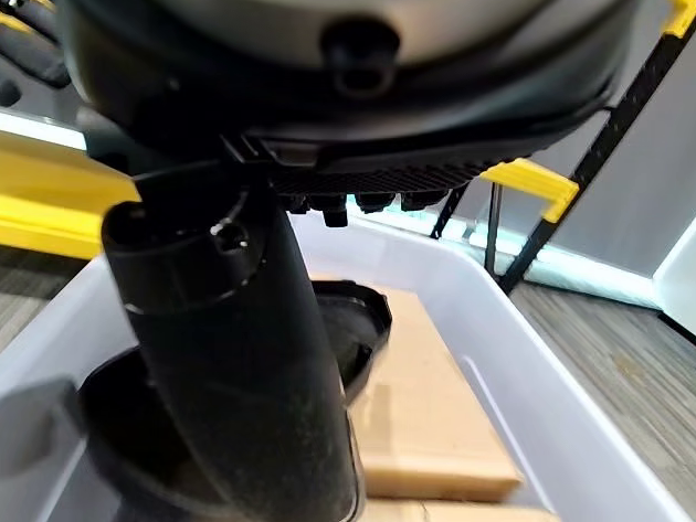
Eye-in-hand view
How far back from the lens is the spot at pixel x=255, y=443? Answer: 7.2 centimeters.
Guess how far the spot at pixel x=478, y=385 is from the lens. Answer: 33.0 centimeters.
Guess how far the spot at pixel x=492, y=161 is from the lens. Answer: 6.3 centimeters.
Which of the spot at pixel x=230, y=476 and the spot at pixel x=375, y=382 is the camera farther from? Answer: The spot at pixel x=375, y=382.
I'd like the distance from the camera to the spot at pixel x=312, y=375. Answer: 7.3 centimeters.
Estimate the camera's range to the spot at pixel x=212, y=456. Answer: 7.4 centimeters.
